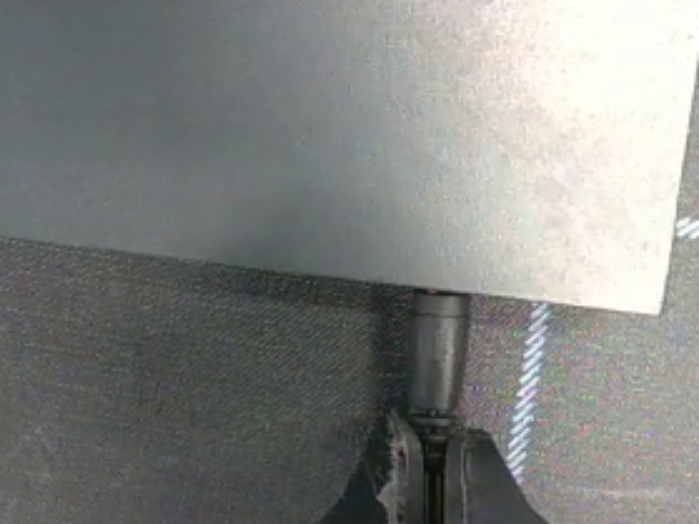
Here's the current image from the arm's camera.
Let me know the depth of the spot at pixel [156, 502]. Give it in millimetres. About 152 mm from the camera.
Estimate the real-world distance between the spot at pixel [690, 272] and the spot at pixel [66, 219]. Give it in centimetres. Estimated: 9 cm.
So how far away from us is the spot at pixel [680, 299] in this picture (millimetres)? Around 151 mm.
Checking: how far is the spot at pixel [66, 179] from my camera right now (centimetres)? 13 cm.
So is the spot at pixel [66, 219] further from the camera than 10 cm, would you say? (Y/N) Y
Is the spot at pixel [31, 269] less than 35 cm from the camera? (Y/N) Y
